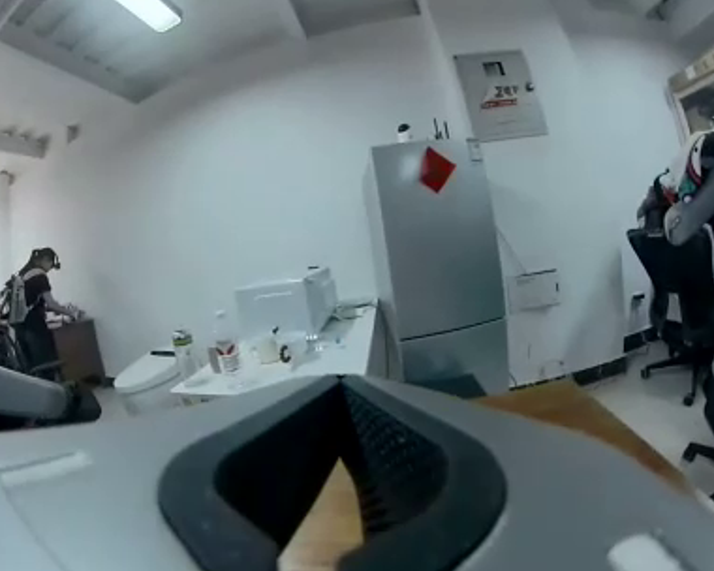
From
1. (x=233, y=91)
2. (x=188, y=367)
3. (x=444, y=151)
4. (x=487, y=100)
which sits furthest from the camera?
(x=233, y=91)

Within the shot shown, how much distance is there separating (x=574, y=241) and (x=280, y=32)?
8.098 feet

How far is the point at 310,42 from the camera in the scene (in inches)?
62.03

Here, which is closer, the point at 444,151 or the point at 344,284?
the point at 444,151

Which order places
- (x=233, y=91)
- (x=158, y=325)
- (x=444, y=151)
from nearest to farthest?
1. (x=444, y=151)
2. (x=233, y=91)
3. (x=158, y=325)

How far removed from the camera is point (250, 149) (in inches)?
67.92

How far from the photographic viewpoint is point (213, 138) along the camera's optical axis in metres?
1.748

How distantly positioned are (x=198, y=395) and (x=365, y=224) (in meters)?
1.288

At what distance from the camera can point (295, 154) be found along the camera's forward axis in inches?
66.70

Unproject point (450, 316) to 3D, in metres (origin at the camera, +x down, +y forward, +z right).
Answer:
(0.140, 1.231, 0.406)

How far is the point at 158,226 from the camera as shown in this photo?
1.906 metres

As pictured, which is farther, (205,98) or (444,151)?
(205,98)

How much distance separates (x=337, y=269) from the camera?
1772mm

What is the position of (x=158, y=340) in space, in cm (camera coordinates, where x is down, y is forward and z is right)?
(50.3, 205.8, -162.0)

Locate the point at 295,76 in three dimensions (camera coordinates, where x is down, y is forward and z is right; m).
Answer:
(-1.447, 1.620, -0.416)

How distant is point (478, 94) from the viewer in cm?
138.1

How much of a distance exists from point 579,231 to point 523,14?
1490 millimetres

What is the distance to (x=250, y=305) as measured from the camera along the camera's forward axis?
1.068m

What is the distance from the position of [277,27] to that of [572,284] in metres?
2.661

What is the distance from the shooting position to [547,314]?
5.017 ft

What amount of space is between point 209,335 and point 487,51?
8.900ft

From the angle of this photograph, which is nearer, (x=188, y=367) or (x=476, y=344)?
(x=188, y=367)

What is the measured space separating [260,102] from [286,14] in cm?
64.4
